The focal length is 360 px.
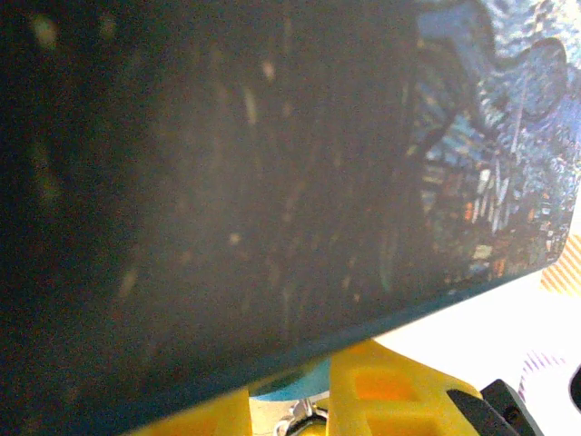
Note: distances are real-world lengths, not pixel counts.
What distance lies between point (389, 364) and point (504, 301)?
1.196 feet

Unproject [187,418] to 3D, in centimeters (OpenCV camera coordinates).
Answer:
(-1.6, 3.3, 5.8)

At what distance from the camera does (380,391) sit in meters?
0.070

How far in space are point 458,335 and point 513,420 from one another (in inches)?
6.04

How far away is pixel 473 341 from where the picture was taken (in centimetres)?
31.4

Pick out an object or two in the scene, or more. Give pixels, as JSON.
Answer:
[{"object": "padlock", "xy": [312, 429]}]

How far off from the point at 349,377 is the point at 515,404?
0.115m

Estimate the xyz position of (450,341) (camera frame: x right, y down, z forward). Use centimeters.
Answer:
(12.7, 9.3, 27.1)

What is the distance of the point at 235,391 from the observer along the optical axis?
0.063 metres

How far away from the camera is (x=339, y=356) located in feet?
0.244

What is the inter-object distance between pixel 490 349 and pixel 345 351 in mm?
355

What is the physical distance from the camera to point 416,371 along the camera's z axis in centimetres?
6.9

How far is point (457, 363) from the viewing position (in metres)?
0.291

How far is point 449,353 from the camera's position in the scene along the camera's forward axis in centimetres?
27.3

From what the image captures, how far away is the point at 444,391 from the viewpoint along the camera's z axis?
0.062m
